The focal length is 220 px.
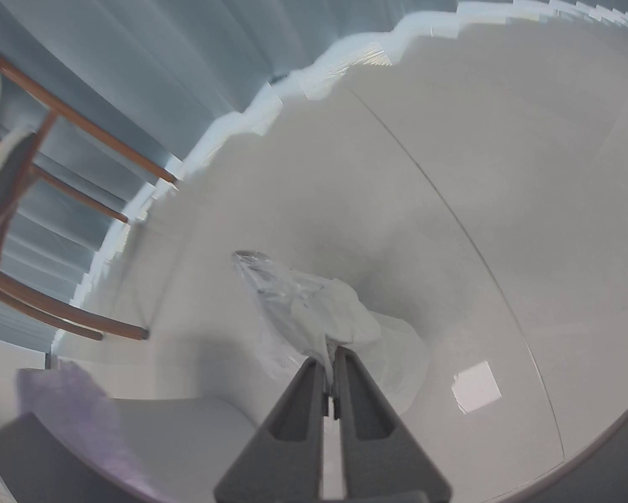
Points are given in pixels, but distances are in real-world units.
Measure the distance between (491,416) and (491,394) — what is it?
2.1 cm

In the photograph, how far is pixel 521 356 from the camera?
131 mm

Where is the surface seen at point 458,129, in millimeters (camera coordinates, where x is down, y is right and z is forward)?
(-160, 187, 225)

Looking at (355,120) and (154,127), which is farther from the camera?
(154,127)

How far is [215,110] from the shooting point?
0.476 m

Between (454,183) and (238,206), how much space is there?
0.332m

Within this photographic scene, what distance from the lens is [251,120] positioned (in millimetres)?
479

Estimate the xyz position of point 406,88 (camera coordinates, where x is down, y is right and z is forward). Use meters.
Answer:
(-0.273, 0.149, 0.289)

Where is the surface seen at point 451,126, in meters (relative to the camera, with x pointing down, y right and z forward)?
(-0.167, 0.180, 0.231)

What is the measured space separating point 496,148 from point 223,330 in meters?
0.434

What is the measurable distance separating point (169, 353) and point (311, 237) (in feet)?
1.104

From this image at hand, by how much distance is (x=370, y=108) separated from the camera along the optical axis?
1.009ft

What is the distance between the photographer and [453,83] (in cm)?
25.0

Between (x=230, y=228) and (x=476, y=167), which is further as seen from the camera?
(x=230, y=228)

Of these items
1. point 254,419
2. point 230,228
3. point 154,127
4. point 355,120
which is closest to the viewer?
point 254,419

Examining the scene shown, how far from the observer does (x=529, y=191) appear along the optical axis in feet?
0.536

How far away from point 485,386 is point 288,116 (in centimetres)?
52.1

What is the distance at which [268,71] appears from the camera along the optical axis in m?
0.437

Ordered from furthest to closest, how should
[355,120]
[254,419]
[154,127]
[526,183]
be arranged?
[154,127], [355,120], [254,419], [526,183]

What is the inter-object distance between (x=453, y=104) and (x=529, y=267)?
24.9 cm

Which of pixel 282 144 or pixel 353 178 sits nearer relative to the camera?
pixel 353 178

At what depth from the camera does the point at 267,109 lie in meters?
0.467

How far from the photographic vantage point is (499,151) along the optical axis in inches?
7.51
